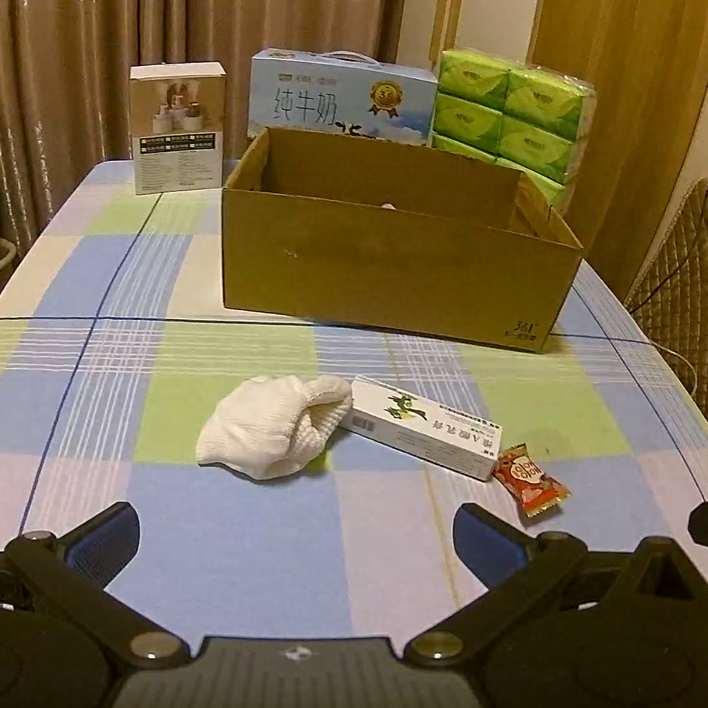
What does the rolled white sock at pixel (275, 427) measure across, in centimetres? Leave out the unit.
9.7
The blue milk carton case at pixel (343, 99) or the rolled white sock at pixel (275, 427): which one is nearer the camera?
rolled white sock
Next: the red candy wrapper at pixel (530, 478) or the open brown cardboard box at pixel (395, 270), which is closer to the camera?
red candy wrapper
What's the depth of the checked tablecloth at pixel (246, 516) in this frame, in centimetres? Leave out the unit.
31.1
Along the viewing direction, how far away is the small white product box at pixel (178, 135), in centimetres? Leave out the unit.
59.2
